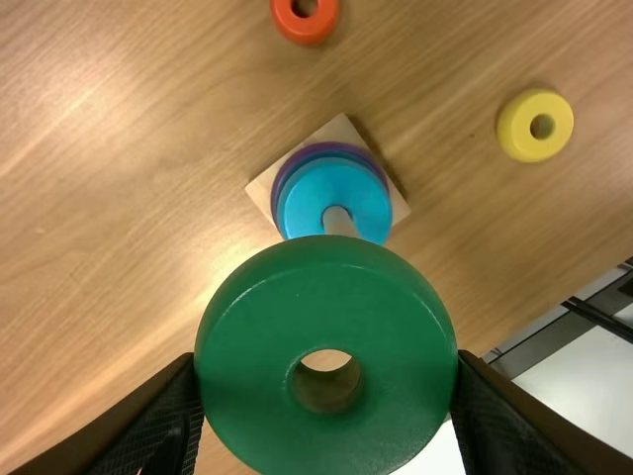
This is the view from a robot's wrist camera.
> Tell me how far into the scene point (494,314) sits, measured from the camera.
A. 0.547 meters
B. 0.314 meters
B. 0.314 meters
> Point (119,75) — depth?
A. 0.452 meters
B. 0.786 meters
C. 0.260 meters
C. 0.260 meters
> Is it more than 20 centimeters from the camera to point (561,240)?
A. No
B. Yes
B. Yes
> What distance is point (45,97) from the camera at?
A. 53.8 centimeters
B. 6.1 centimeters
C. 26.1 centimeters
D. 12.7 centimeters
C. 26.1 centimeters
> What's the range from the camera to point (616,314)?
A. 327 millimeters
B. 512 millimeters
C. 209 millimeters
A. 327 millimeters
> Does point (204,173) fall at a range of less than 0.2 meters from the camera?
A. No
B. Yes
A. No
